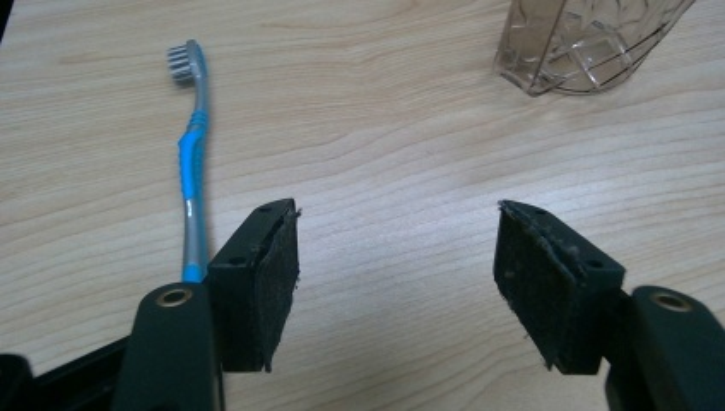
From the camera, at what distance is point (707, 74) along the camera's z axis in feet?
0.658

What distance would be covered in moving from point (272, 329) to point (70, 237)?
5.34 inches

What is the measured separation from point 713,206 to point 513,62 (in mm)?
111

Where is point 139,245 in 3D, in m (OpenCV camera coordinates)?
(-0.096, 0.017, 0.158)

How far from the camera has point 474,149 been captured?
0.180m

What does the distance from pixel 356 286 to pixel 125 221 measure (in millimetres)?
107

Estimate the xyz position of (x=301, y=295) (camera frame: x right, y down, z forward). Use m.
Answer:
(-0.024, 0.035, 0.147)

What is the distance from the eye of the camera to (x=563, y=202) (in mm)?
165

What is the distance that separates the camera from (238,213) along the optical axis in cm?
16.5

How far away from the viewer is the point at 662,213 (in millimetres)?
162

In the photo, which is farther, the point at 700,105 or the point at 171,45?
the point at 171,45

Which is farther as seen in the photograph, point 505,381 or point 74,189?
point 74,189

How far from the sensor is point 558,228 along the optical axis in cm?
8.4

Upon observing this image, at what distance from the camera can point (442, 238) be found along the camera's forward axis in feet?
0.518

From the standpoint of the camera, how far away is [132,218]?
16.5 cm

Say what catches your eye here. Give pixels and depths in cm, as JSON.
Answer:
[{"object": "toothbrush", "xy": [194, 154], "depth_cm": 16.8}]

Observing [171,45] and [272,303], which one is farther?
[171,45]

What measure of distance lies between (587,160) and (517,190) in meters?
0.040
